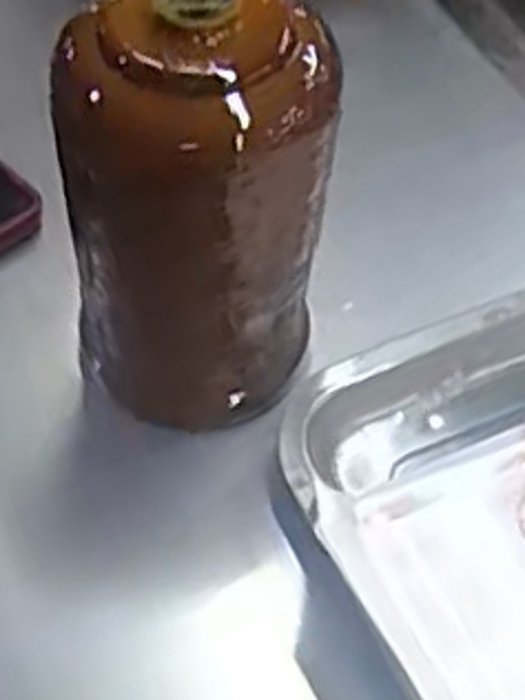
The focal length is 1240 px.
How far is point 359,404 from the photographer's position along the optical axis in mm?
473

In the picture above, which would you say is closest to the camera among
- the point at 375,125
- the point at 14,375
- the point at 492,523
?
the point at 492,523

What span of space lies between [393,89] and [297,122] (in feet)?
0.892

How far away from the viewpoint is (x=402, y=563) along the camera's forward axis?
0.430 metres

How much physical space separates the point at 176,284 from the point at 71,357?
0.106 m

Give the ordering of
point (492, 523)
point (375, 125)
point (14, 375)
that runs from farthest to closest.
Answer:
1. point (375, 125)
2. point (14, 375)
3. point (492, 523)

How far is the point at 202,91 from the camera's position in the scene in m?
0.375

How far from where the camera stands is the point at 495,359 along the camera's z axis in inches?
19.21

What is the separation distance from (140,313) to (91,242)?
30 mm

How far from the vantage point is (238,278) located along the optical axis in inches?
16.56

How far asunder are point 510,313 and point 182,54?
178mm

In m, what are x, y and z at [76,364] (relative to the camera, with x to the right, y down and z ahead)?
(-0.077, 0.006, 0.511)

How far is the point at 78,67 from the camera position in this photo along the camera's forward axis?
1.308ft

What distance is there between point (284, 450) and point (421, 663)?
0.092m

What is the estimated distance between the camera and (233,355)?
1.483ft

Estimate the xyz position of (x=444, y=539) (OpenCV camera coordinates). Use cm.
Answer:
(6.4, 6.6, 44.2)

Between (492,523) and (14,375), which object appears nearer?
(492,523)

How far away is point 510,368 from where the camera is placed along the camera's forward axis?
0.489 meters

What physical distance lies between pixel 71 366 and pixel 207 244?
128mm

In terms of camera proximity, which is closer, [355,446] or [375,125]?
[355,446]

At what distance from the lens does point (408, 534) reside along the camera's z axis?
0.440 m

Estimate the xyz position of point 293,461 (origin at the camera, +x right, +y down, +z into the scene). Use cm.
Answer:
(1.1, 4.1, 45.3)
